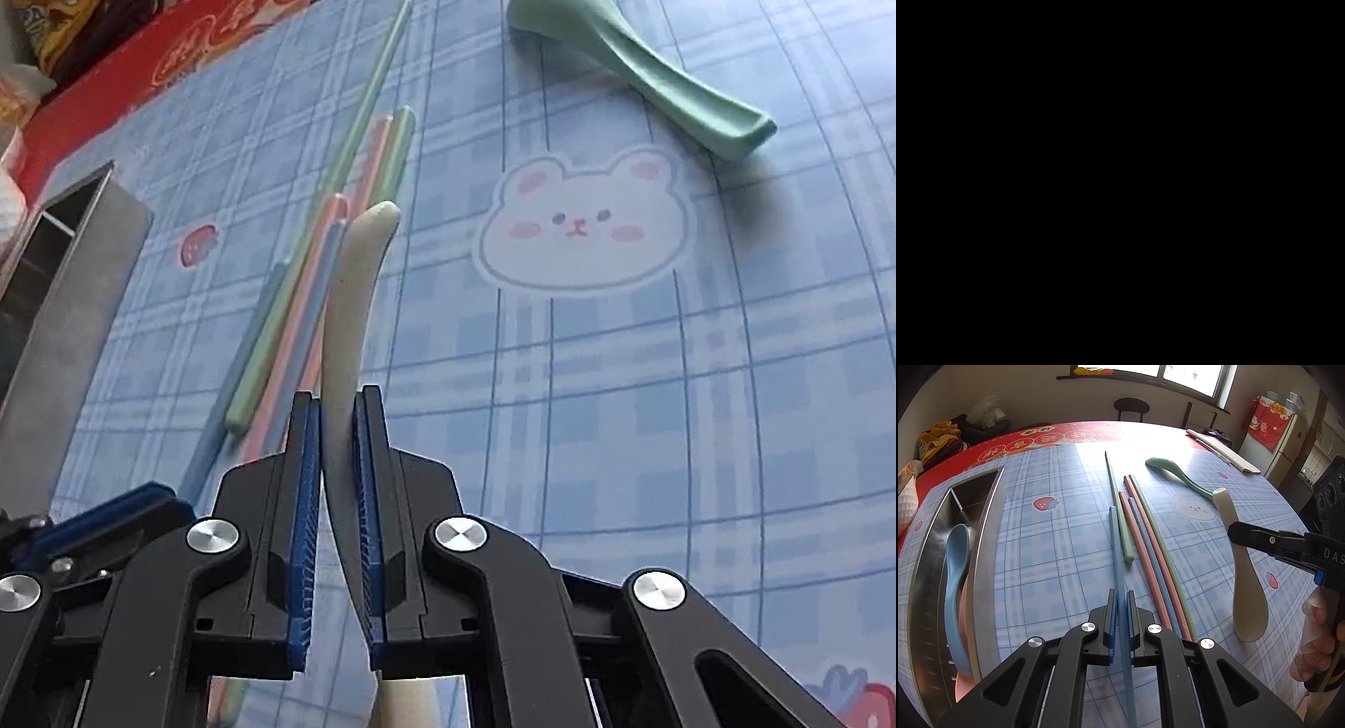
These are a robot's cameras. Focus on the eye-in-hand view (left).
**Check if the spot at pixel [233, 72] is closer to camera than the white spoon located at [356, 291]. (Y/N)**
N

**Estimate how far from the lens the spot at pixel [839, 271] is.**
13.0cm

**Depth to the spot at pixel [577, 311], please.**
16.5cm

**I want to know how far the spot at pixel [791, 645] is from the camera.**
10.5cm

